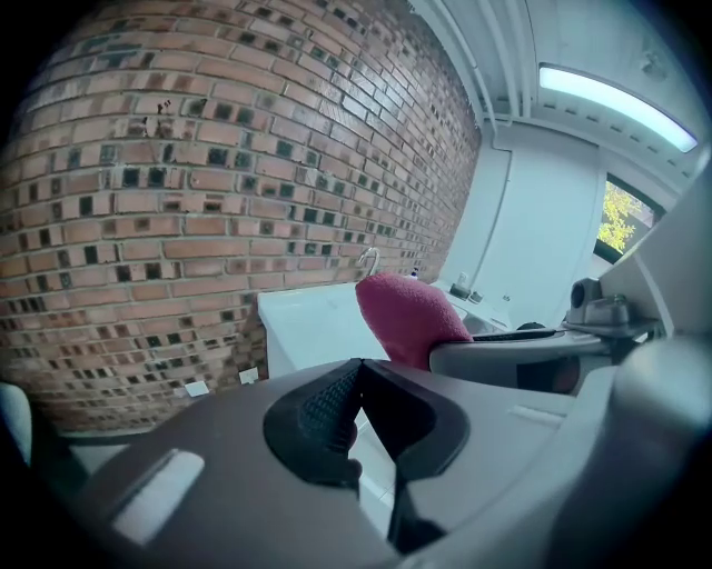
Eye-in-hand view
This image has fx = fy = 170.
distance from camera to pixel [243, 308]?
Roughly 51.4 centimeters.
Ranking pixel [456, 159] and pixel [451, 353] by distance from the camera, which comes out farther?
Pixel [456, 159].
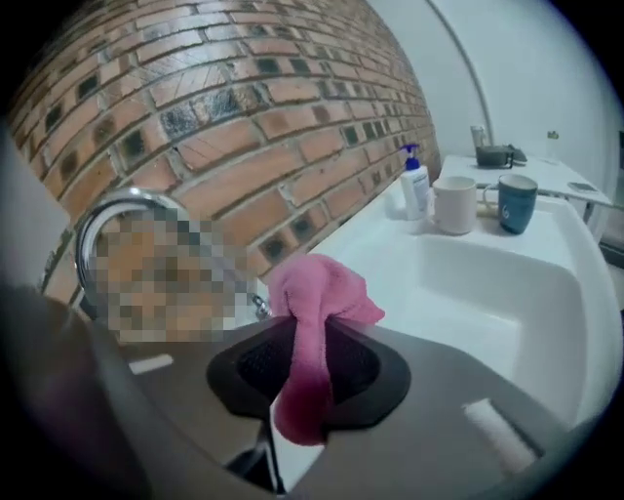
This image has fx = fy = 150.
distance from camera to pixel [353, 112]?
Roughly 27.6 centimeters.
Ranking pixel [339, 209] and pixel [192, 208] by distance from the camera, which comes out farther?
Pixel [339, 209].
